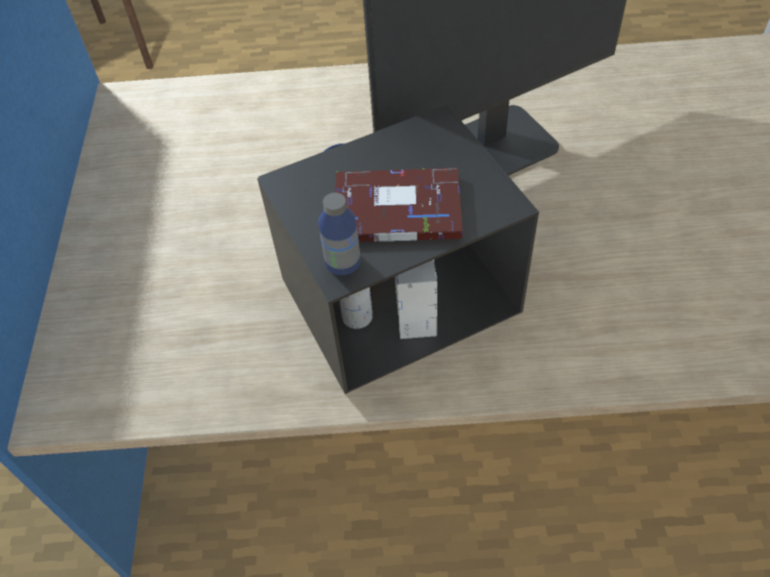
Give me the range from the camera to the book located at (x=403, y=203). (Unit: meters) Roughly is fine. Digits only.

1.2

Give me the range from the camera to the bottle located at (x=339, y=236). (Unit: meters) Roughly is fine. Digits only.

1.1

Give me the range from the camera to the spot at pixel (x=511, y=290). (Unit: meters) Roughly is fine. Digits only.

1.4

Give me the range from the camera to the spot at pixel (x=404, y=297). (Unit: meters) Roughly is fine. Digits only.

1.3

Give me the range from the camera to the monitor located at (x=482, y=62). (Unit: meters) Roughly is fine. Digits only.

1.4

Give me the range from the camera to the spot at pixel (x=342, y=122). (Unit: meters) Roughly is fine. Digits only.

1.7

